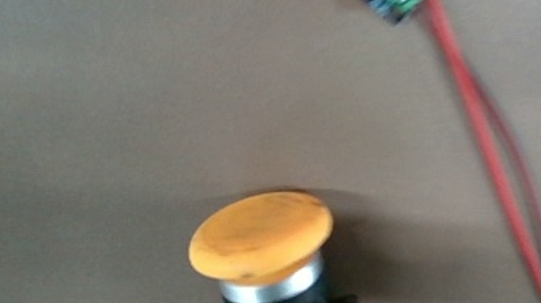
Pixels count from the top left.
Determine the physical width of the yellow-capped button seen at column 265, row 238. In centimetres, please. 3.9
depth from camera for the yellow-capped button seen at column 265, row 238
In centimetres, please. 16.3
